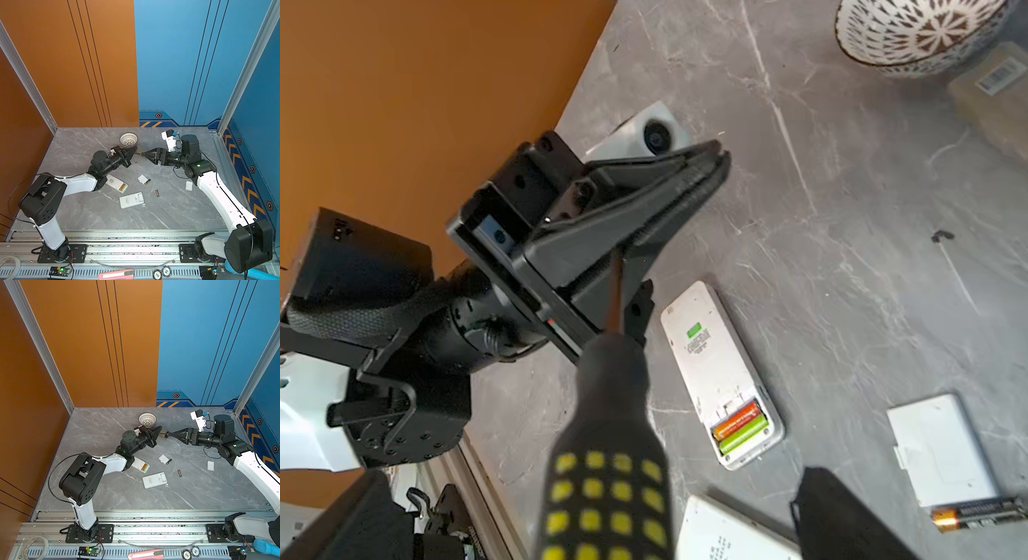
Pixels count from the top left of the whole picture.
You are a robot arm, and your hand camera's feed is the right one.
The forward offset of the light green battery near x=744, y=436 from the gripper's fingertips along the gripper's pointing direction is 18.7 centimetres.
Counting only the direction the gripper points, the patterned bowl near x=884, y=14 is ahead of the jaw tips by 35.0 centimetres.
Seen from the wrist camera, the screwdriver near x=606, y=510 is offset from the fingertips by 0.3 centimetres to the right.
